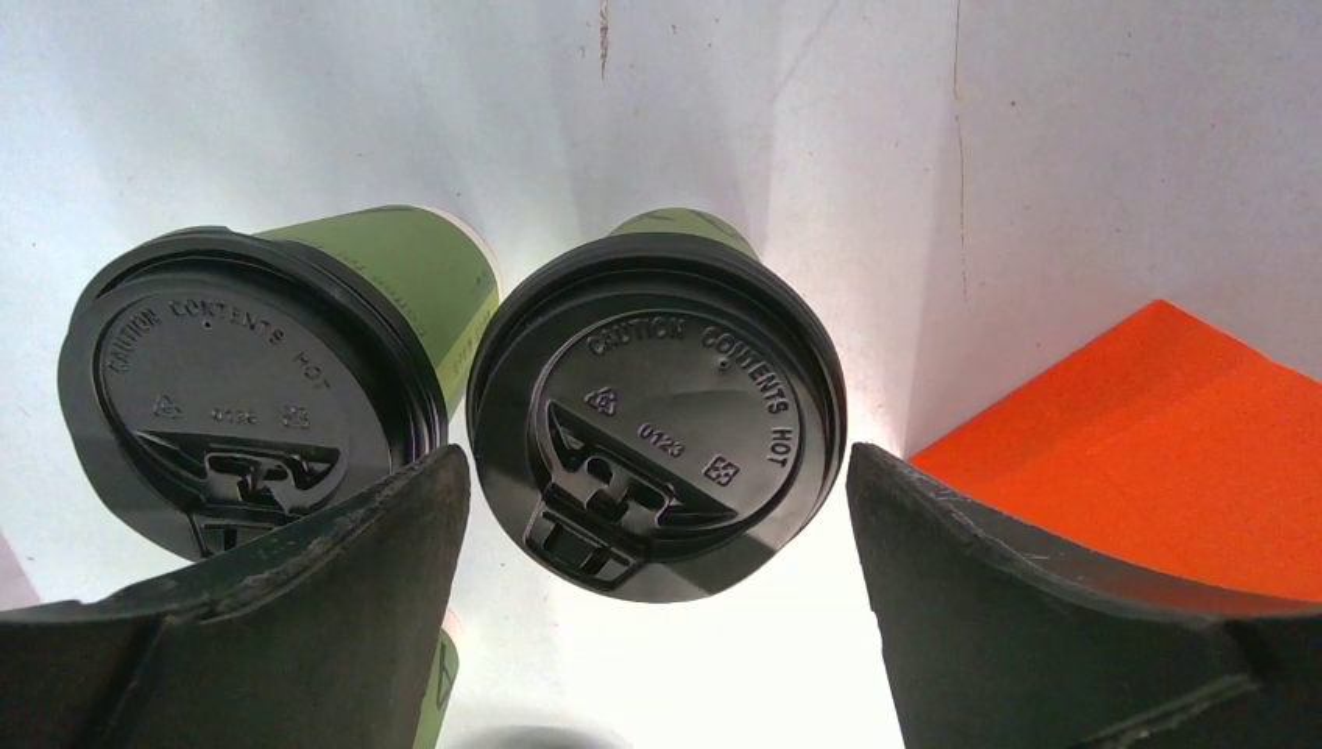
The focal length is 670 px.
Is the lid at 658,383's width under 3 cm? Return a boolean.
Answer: False
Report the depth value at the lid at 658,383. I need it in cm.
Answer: The camera is 13.7 cm from the lid at 658,383.
